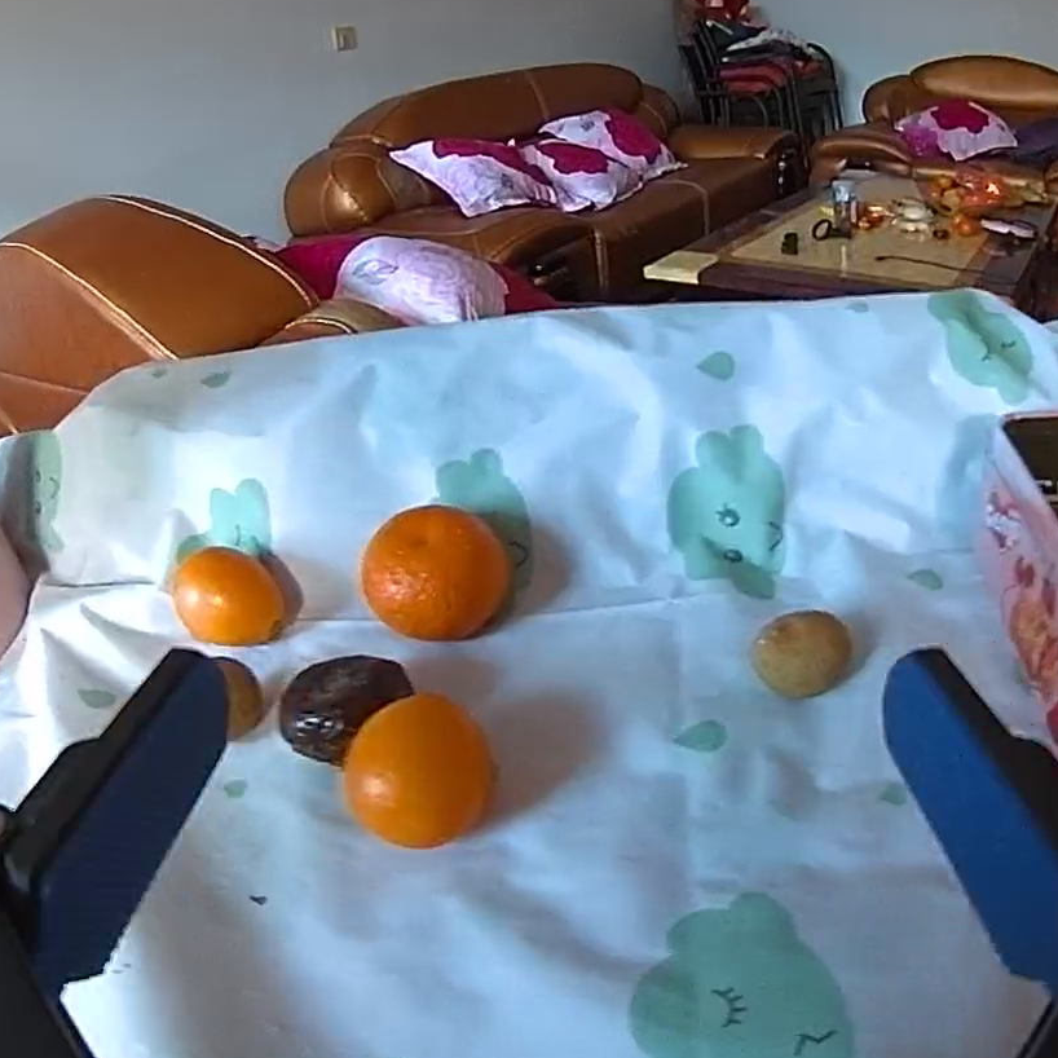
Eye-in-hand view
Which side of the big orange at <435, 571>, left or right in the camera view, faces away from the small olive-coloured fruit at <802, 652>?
Left
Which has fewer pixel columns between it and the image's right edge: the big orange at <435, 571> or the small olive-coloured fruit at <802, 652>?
The small olive-coloured fruit
